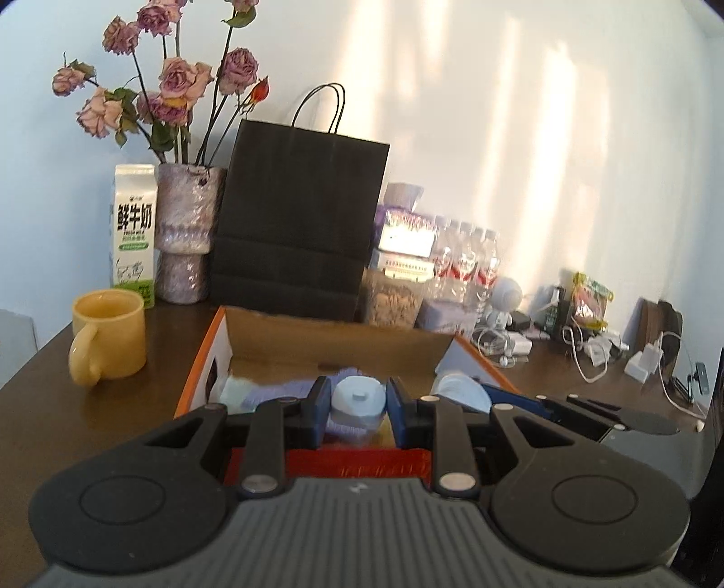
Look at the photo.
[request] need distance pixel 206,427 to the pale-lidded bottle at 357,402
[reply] Looks like 2.5in.
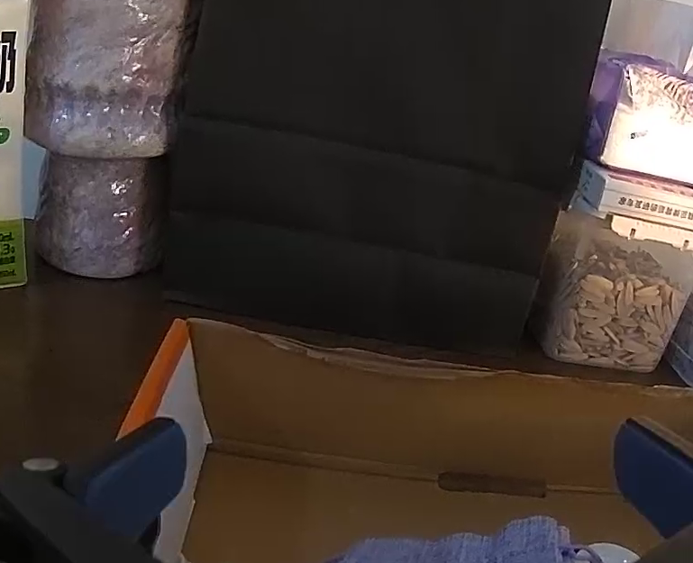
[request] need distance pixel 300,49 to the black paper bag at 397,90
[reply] Looks like 2.6in.
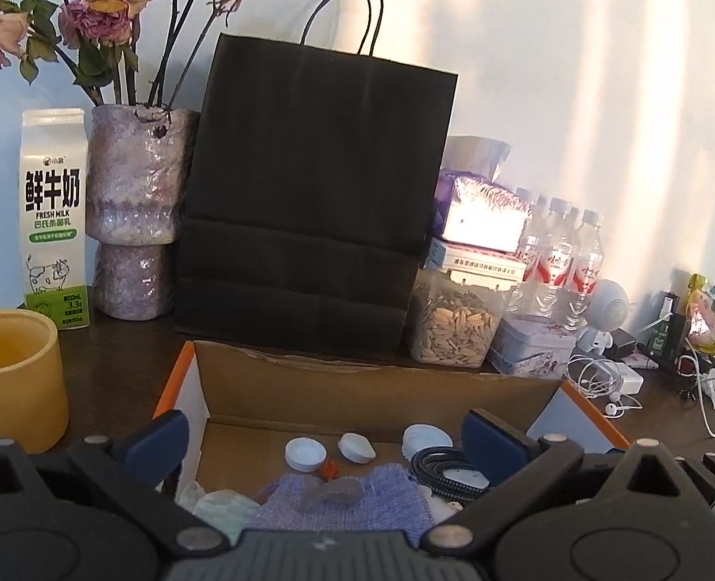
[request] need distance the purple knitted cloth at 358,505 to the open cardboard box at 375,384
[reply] Looks like 4.5in.
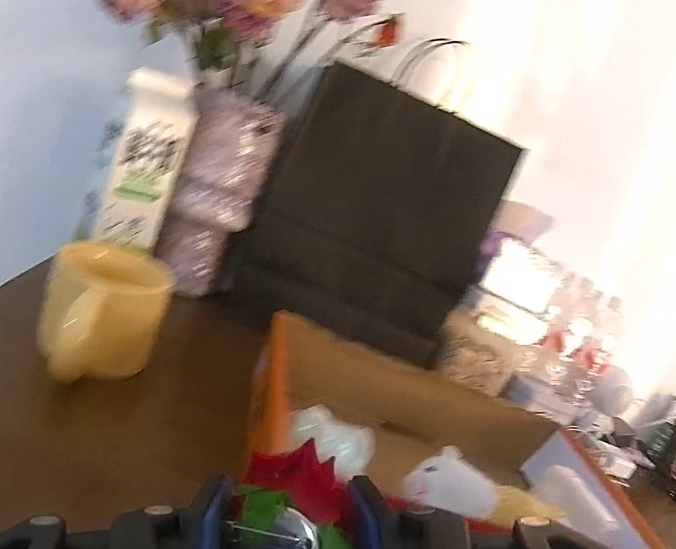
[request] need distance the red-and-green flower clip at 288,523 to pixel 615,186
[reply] Looks like 31.5in.
